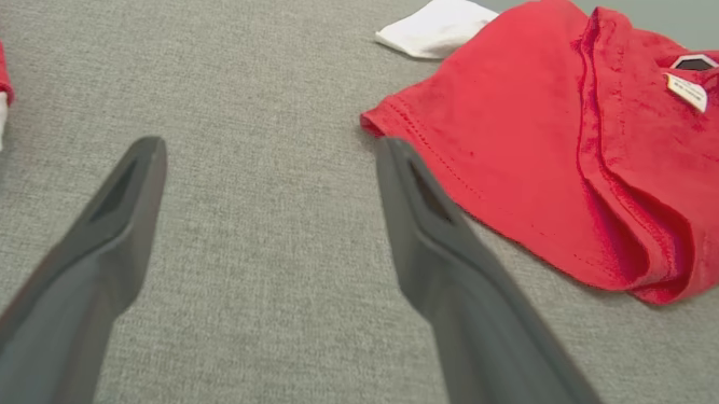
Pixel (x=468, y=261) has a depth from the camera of 8.2 cm.
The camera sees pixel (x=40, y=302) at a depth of 6.5 cm.
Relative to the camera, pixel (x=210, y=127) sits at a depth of 22.8 cm.
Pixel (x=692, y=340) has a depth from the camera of 23.9 cm.
